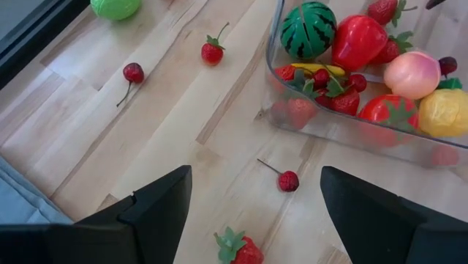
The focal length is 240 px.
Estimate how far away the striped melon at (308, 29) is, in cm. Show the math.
Real span ≈ 5.8 cm
Endpoints: (281, 27), (334, 32)
Span in the image = √((334 − 281)² + (32 − 27)²) = 53 px
Depth = focal length × real span ÷ span in the image = 240 × 5.8 ÷ 53 = 26.3 cm
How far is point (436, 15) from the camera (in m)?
0.333
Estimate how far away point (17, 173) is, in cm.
23.9
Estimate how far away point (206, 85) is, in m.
0.288
